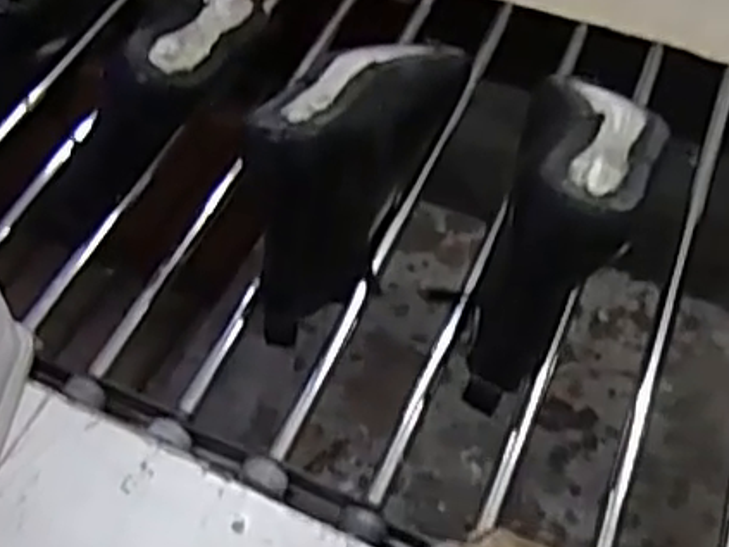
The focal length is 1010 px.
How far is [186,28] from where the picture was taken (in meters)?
0.644

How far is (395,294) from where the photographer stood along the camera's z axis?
31.43 inches

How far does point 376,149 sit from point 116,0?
0.277 meters

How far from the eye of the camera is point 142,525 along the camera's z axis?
483 millimetres

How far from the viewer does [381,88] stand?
614 millimetres

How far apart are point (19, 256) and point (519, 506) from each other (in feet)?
1.225

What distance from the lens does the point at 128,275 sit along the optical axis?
0.617 meters

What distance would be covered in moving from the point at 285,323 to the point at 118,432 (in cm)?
12.5

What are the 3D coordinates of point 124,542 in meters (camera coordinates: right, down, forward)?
(-0.115, 0.127, 0.477)

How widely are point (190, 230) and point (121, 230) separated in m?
0.045

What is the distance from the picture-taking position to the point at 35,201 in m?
0.645

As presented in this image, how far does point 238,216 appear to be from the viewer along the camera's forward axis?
643mm

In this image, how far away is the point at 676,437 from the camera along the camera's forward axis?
2.451ft

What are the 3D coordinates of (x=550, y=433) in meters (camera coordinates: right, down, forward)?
(0.128, 0.113, 0.746)

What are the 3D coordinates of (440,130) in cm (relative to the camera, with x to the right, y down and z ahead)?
(4.8, -9.9, 69.8)

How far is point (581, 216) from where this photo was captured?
1.698 ft
